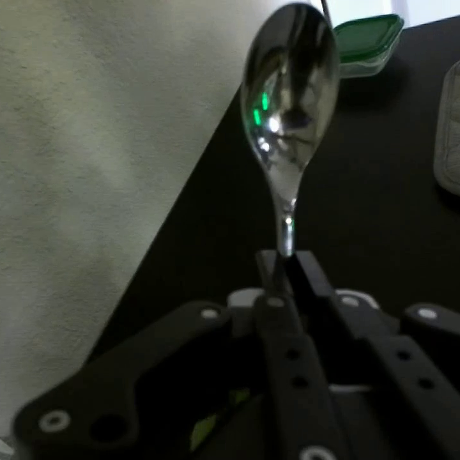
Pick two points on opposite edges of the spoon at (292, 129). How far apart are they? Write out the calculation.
Actual size ≈ 3.0 cm
Opposite edges: (243, 119), (323, 136)
Size in pixels = √((323 − 243)² + (136 − 119)²) = 82 px
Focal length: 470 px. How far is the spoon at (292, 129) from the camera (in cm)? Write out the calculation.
Depth = focal length × actual size ÷ size in pixels = 470 × 3.0 ÷ 82 = 17.2 cm
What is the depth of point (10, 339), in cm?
34.7
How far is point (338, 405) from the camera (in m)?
0.088
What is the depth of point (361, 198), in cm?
40.4
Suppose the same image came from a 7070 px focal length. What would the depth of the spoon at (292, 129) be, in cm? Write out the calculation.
Depth = focal length × actual size ÷ size in pixels = 7070 × 3.0 ÷ 82 = 258.7 cm
